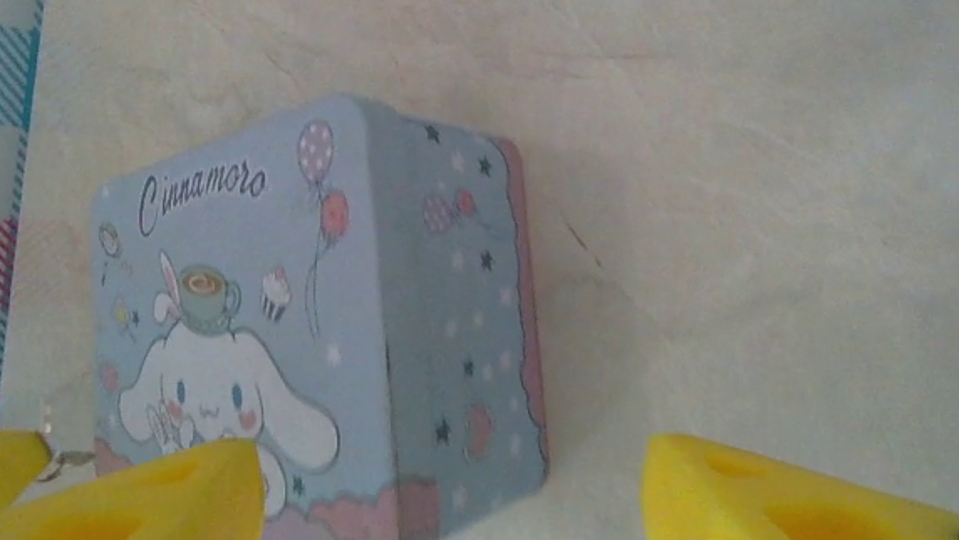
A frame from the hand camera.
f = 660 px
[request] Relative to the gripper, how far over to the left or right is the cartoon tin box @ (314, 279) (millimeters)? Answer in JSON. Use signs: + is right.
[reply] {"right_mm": -36}
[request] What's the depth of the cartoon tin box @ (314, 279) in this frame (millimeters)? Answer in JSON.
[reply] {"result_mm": 182}
